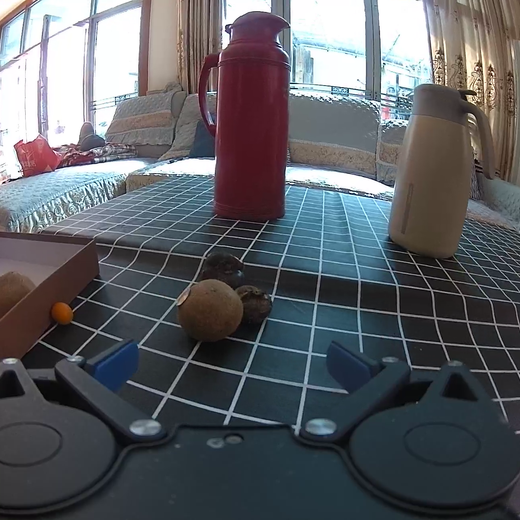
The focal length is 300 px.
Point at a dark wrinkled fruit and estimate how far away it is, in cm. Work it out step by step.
Pixel: (257, 304)
Endpoints: (251, 286), (259, 323)
Size in the image = sqrt((259 - 251)^2 + (323 - 286)^2) = 38 px
Physical size ≈ 3.5 cm
Distance from the camera = focal length * physical size / size in the image = 300 * 3.5 / 38 = 27.6 cm
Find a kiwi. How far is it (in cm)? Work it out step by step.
Pixel: (211, 313)
Endpoints: (185, 331), (234, 291)
Size in the image = sqrt((234 - 185)^2 + (331 - 291)^2) = 63 px
Physical size ≈ 5.1 cm
Distance from the camera = focal length * physical size / size in the image = 300 * 5.1 / 63 = 24.3 cm
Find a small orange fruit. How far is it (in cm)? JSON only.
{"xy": [62, 315], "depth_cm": 24.6}
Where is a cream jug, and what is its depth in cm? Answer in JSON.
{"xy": [435, 169], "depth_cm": 33.7}
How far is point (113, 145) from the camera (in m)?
1.843
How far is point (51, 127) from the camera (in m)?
2.287
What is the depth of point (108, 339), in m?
0.246
